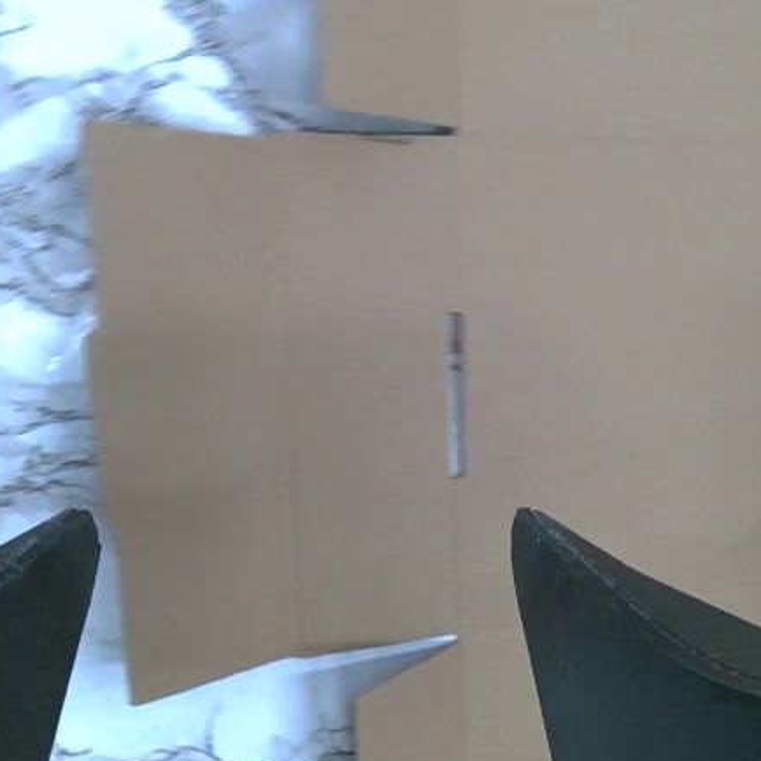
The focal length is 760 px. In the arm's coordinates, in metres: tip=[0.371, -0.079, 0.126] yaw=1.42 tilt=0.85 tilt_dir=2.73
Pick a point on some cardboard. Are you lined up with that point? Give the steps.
Cardboard: at (742, 258)
Spot straight below the gripper: (222, 466)
Gap right in the picture ~ 0.211 m
Gap up in the picture ~ 0.078 m
Picture right, in the arm's axes = (cos(yaw), sin(yaw)) = (cos(1.42), sin(1.42)) = (0.150, 0.989)
Picture up, in the arm's axes = (-sin(yaw), cos(yaw)) = (-0.989, 0.150)
Move = gap right * picture right + gap up * picture up = 0.211 * (0.150, 0.989) + 0.078 * (-0.989, 0.150) = (-0.045, 0.220) m
New position = tip + move = (0.371, -0.079) + (-0.045, 0.220) = (0.326, 0.141) m
Length of the move = sqrt((-0.045)**2 + 0.220**2) = 0.225 m
Lined up (within 0.02 m)? 0.225 >= 0.02, so no
